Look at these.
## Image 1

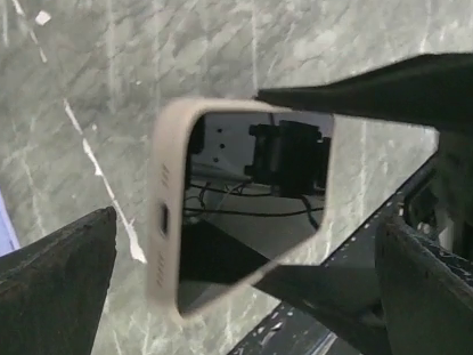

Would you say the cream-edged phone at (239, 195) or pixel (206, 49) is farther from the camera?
Pixel (206, 49)
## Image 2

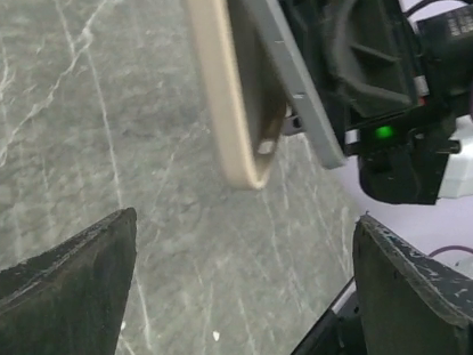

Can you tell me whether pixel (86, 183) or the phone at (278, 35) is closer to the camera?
The phone at (278, 35)
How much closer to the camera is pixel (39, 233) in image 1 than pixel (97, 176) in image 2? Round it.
22 cm
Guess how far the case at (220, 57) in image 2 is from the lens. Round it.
14 cm
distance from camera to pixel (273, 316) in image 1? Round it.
39 cm
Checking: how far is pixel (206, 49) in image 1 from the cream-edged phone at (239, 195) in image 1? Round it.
15 cm
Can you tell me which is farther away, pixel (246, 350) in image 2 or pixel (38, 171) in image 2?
Pixel (246, 350) in image 2
